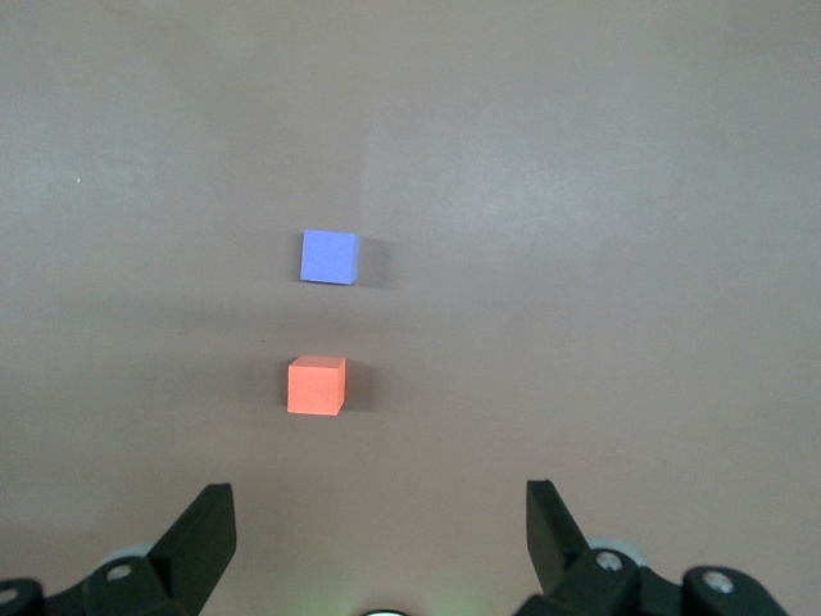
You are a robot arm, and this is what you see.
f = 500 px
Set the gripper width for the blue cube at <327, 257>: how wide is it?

2.6 inches

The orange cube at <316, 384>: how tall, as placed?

2.6 inches

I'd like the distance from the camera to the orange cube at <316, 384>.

23.9 inches

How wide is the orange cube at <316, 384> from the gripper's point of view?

2.7 inches

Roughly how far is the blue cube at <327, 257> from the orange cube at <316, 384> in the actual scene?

6.1 inches

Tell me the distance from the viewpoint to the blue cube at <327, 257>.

23.4 inches

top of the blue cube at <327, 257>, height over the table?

2.3 inches

